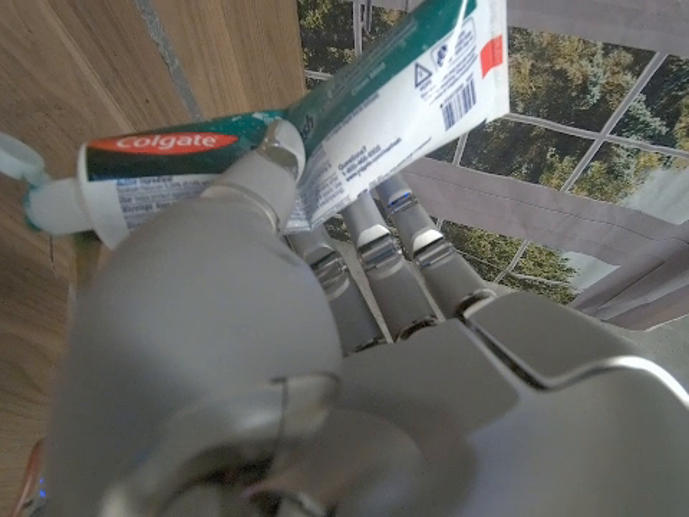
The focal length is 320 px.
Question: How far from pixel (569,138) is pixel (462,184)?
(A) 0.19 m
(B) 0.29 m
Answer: A

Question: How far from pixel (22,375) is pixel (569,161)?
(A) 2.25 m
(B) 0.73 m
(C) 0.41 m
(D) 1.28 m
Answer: B

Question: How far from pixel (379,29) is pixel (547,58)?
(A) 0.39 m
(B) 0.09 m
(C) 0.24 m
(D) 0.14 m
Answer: C

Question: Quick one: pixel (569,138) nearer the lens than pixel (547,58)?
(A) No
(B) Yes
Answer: A

